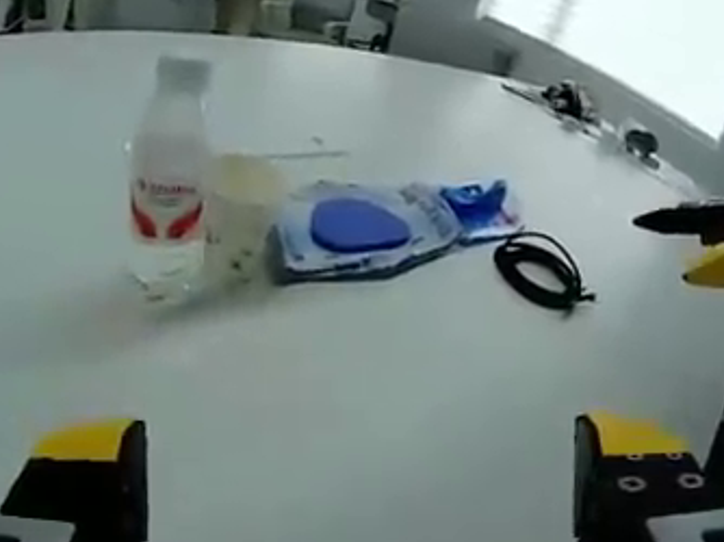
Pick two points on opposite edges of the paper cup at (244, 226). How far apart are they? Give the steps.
Actual size ≈ 9.8 cm
Opposite edges: (244, 155), (244, 280)
Size in the image = 280 - 155 = 125 px
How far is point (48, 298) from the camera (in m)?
0.27
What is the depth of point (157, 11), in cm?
136.3
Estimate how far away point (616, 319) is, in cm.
46.6
